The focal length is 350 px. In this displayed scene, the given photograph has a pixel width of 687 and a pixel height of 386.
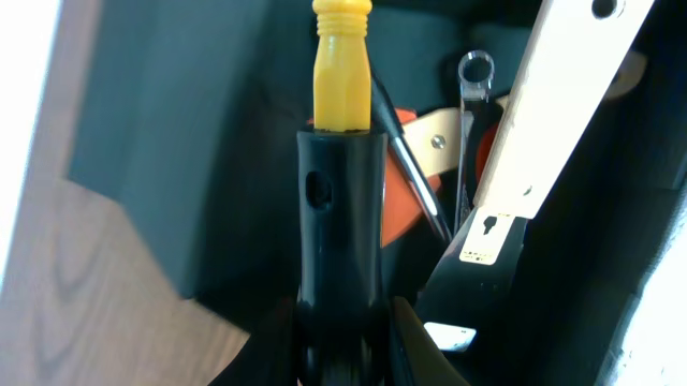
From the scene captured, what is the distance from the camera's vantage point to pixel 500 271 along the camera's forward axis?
0.565 ft

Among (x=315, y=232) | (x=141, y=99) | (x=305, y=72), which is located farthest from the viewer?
(x=141, y=99)

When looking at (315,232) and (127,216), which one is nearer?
(315,232)

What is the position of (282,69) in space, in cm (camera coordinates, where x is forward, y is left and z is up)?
(21.0, 3.9, 7.5)

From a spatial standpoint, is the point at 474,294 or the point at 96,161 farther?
the point at 96,161

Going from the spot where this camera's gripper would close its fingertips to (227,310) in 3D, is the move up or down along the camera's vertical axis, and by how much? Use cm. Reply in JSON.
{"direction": "down", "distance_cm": 3.1}

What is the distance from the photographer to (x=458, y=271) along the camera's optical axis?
174mm

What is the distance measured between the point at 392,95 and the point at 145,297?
26.2 centimetres

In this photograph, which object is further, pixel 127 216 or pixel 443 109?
pixel 127 216

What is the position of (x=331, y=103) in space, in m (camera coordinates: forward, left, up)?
(0.072, 0.003, 0.018)

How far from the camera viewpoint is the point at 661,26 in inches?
6.13

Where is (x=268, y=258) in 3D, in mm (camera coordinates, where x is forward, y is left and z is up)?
(249, 56, -47)

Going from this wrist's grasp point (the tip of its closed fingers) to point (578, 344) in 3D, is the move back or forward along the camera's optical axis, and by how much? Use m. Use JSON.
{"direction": "forward", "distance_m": 0.049}

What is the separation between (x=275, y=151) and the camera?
227 millimetres

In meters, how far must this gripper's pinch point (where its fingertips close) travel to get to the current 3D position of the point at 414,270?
0.13

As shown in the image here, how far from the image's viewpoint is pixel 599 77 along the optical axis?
12.5 centimetres

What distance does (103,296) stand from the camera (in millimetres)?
311

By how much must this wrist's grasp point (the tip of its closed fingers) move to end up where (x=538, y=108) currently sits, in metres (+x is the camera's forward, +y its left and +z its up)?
(0.040, -0.075, 0.067)

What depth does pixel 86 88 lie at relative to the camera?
12.57 inches

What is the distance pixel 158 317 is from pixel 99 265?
0.08 metres

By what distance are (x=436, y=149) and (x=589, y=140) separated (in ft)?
0.26

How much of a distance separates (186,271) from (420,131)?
150mm

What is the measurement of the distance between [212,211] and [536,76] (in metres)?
0.17

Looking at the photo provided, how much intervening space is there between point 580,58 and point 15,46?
1.447 ft

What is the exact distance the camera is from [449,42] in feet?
0.69

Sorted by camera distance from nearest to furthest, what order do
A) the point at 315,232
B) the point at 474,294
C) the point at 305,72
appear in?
the point at 315,232
the point at 474,294
the point at 305,72

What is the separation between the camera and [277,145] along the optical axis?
0.747ft
